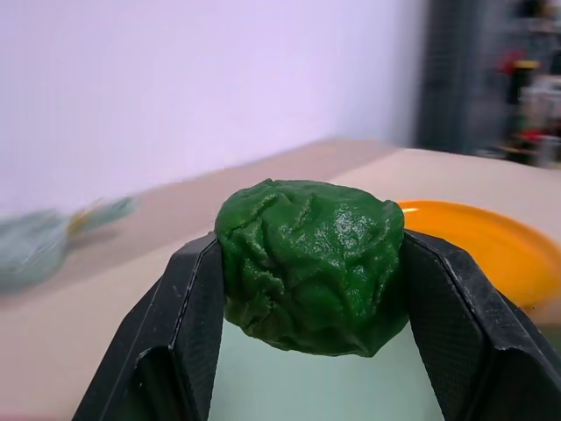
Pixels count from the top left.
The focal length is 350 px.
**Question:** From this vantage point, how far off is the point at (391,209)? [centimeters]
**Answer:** 9.4 cm.

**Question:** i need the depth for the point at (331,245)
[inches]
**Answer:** 3.3 in.

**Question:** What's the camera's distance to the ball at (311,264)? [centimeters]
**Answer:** 8.1 cm.

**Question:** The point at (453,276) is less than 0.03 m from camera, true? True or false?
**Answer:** False.

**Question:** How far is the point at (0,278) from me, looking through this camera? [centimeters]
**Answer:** 31.1 cm.

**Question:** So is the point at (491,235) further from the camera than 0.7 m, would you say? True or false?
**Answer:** False.

